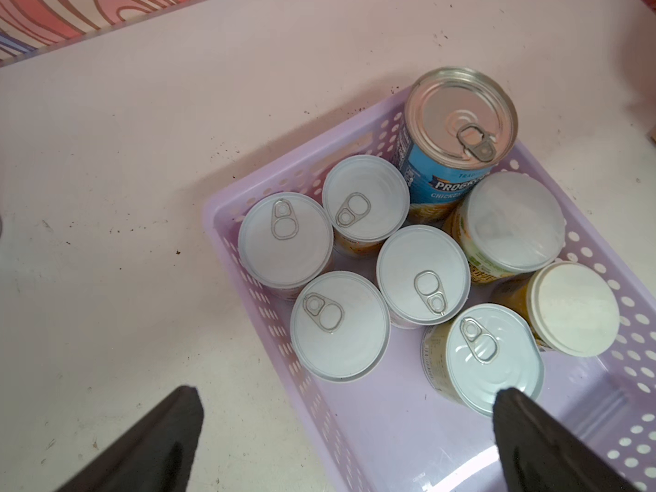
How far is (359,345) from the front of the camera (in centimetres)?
23.5

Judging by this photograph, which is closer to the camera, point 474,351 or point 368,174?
point 474,351

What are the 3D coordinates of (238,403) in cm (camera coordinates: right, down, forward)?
(-7.6, 12.6, 27.9)

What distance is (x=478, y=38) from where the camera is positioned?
38.9 centimetres

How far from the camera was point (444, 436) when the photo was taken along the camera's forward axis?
0.883ft

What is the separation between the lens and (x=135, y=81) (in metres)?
0.37

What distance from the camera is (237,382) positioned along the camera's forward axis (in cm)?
28.3

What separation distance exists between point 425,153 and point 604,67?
368 mm

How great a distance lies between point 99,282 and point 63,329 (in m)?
0.05

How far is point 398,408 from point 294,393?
0.12m

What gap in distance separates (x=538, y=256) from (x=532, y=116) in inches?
8.71

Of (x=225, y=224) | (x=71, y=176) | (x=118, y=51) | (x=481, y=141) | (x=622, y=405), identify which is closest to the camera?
(x=481, y=141)

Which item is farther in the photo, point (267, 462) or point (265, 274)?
point (267, 462)

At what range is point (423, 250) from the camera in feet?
0.82

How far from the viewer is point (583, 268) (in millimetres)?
231

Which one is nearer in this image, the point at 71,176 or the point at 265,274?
the point at 265,274

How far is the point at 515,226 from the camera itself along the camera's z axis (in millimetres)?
229

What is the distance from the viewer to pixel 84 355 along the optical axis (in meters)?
0.29

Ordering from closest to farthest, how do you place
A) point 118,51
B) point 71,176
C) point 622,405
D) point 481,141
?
point 481,141 → point 622,405 → point 71,176 → point 118,51

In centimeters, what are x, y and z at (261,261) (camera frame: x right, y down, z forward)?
(-5.2, 1.0, 24.8)

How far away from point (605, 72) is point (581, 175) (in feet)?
0.53

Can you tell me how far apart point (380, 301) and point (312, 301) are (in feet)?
0.17

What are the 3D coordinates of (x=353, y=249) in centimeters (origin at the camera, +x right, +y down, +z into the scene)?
(2.4, 0.2, 28.0)
